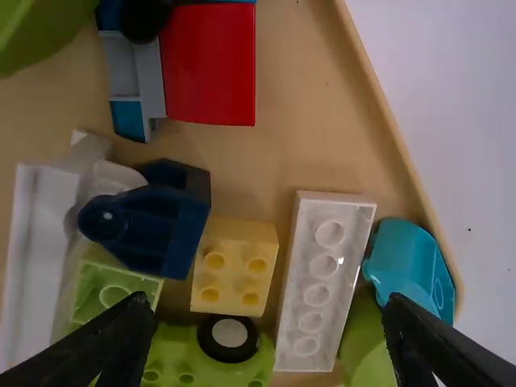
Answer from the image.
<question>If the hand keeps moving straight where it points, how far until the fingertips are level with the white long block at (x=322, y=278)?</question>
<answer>4.3 centimetres</answer>
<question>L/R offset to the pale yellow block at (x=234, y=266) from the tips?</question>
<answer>1.3 centimetres to the left</answer>
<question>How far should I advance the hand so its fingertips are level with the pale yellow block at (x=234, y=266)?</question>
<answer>3.3 centimetres</answer>
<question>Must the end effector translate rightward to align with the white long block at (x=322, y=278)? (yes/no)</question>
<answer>yes</answer>
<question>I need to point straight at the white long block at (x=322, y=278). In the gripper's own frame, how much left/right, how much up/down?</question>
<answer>2.6 centimetres to the right, 2.4 centimetres down</answer>
